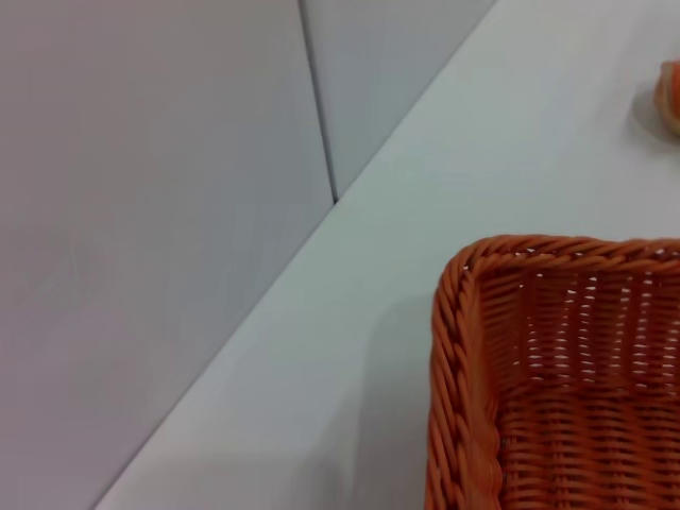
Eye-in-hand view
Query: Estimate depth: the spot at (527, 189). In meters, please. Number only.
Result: 0.411
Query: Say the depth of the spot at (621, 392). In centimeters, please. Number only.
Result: 32.5
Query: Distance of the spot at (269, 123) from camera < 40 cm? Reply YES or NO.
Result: YES.
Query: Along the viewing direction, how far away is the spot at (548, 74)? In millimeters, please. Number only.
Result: 468
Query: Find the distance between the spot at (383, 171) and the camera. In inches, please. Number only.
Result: 17.1
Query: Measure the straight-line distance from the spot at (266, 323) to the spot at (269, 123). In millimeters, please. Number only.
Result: 122
